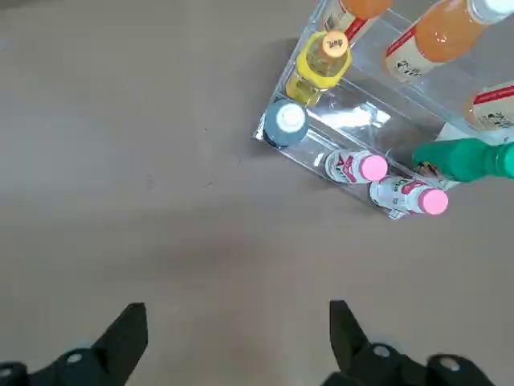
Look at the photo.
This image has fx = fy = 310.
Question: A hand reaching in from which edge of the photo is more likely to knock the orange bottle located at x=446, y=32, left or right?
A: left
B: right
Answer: B

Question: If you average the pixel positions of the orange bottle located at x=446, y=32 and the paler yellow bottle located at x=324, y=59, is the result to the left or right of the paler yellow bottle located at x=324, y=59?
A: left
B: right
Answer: B

